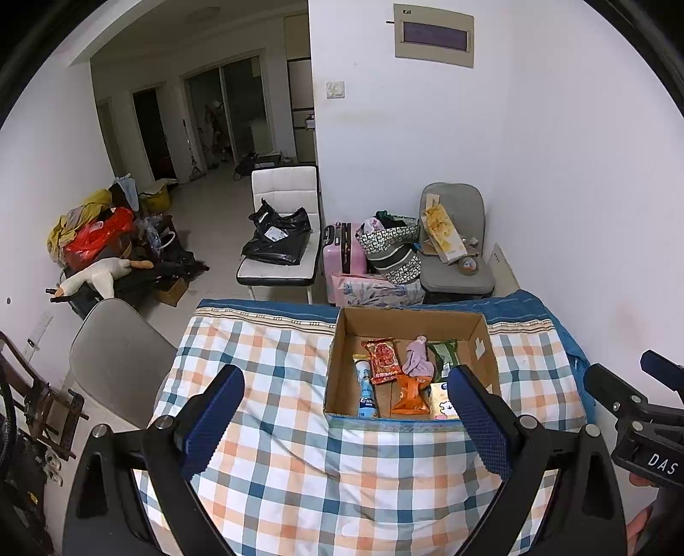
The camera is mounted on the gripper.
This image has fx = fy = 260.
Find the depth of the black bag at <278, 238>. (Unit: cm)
Its depth is about 138.2 centimetres.
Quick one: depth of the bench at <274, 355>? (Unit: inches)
Roughly 23.7 inches from the viewpoint.
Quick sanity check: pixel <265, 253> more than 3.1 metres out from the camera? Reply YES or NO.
NO
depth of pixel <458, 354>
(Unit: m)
The camera is 0.579 metres from pixel <458, 354>.
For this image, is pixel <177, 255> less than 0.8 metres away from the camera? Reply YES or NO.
NO
